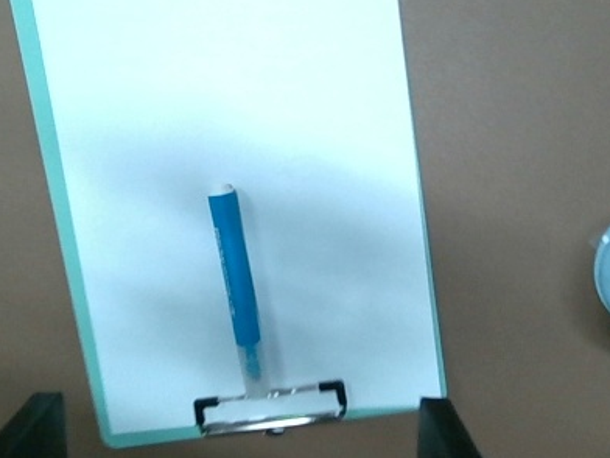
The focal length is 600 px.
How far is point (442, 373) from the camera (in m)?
0.372
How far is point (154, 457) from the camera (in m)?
0.388
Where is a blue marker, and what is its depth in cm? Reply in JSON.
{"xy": [226, 214], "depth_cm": 35.2}
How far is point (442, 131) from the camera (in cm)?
35.4
